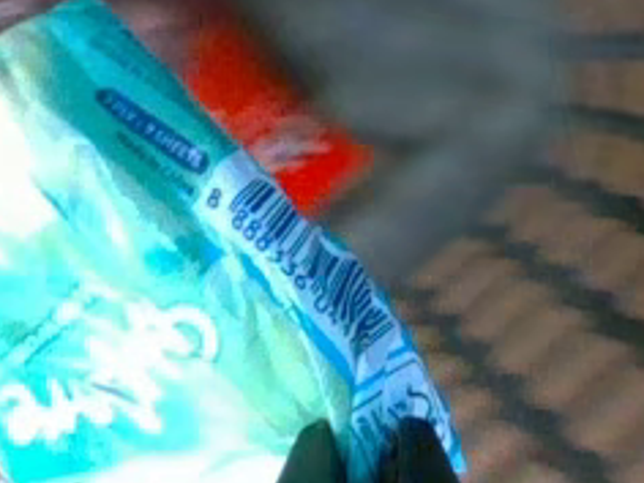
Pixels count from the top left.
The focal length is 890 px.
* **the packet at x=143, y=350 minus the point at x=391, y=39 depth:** -22.2 centimeters
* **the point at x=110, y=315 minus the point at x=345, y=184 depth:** -22.3 centimeters
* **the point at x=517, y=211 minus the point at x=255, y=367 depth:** 22.0 centimeters
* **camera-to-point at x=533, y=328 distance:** 27.8 centimeters
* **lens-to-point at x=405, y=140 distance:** 34.0 centimeters
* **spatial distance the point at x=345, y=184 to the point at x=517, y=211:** 6.4 centimeters
